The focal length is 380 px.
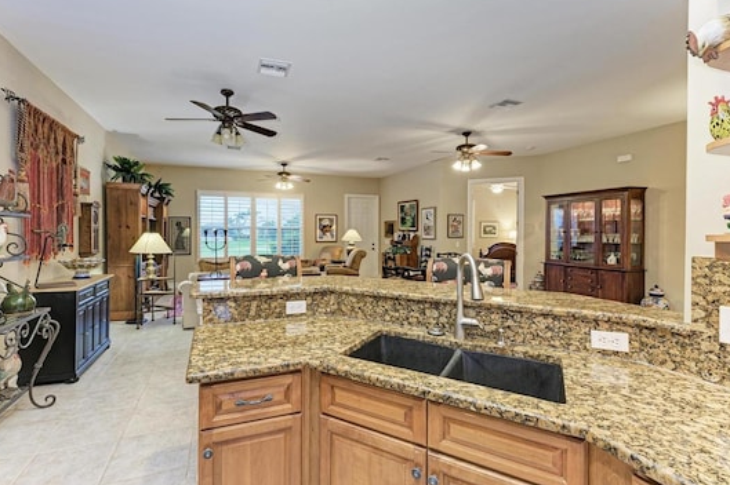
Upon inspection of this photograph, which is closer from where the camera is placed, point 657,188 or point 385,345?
point 385,345

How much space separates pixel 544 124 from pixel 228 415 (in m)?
5.11

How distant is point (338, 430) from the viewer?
1.46 metres

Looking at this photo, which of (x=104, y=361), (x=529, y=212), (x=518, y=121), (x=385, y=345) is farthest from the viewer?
(x=529, y=212)

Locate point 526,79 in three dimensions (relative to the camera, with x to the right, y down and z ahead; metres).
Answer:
(1.47, -1.51, 3.55)

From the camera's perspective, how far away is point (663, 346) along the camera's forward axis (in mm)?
1502

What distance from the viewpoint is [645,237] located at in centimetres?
546

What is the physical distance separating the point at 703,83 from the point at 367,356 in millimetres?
1660

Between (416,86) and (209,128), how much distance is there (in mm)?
2933

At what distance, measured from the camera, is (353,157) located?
7.29m

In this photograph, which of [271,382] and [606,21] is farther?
[606,21]

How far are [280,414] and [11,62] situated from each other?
342 cm

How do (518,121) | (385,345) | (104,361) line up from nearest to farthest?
(385,345) → (104,361) → (518,121)

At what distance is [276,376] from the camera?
1469 millimetres

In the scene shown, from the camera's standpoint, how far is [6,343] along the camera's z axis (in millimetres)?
2691

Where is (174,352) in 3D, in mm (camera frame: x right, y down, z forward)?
(-2111, 1205, 4094)

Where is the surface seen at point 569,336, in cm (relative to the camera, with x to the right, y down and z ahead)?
(86, 40, 170)

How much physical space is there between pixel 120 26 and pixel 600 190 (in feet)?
19.3

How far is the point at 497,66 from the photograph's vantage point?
10.8ft

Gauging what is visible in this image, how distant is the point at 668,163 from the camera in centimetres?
519

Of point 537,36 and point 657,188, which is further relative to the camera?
point 657,188

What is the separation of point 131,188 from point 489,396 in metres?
5.44

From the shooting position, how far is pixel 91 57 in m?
2.90
